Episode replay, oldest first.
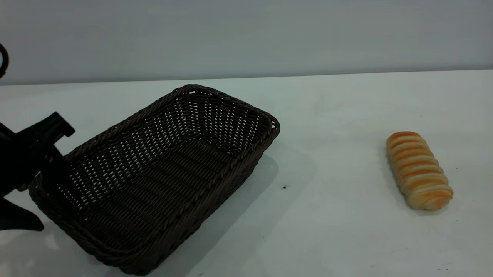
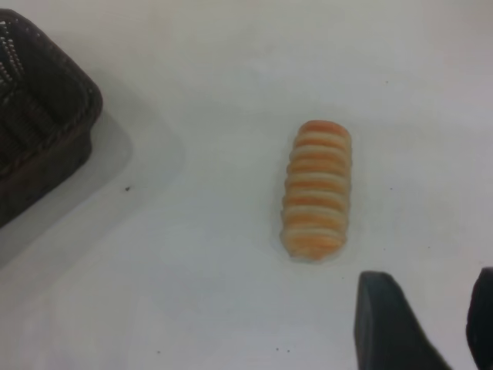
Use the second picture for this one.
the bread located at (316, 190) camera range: 44 cm
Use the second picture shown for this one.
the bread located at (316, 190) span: 14 cm
